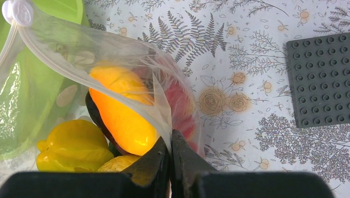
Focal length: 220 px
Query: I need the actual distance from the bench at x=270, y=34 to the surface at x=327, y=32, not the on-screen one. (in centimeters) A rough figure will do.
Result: 8
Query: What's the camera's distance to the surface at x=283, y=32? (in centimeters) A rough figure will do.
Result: 35
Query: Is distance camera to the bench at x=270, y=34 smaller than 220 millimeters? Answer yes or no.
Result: no
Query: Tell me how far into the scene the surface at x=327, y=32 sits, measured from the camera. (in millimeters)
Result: 346
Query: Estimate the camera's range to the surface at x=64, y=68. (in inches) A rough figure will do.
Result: 5
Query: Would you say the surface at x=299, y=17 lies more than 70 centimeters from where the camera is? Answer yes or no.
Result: no
